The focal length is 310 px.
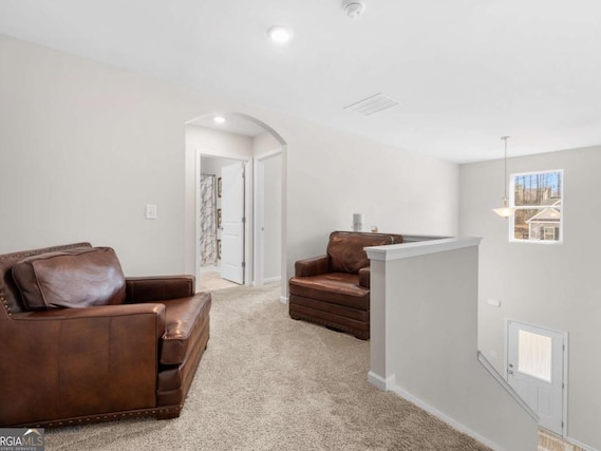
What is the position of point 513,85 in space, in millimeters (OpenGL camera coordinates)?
(2004, 1318, -2778)

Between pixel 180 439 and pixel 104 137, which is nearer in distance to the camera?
pixel 180 439

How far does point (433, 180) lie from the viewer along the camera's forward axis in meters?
6.13

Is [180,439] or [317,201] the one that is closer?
[180,439]

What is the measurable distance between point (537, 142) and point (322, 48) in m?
4.40

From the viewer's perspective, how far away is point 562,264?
5.15 meters

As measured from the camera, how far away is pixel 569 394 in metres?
5.04

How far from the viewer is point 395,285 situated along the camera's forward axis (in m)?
1.94

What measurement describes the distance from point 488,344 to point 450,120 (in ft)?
16.0

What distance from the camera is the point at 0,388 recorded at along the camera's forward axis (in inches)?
56.0

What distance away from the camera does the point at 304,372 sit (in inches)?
80.8

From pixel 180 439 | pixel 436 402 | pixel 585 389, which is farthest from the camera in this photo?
pixel 585 389

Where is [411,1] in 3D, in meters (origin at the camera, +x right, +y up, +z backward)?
(0.65, 1.30, -1.75)

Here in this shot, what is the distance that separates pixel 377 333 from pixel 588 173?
219 inches

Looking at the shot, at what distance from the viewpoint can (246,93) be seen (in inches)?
123

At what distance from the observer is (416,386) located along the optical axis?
2.11 metres

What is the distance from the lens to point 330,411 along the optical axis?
163 cm

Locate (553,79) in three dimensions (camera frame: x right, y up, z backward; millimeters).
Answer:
(2275, 1307, -2638)

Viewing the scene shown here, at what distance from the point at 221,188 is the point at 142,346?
177 inches

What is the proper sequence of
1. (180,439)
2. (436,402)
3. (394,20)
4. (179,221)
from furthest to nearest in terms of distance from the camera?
1. (179,221)
2. (436,402)
3. (394,20)
4. (180,439)

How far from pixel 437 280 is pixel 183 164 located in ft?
8.18

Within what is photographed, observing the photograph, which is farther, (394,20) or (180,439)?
(394,20)

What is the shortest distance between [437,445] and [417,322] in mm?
880
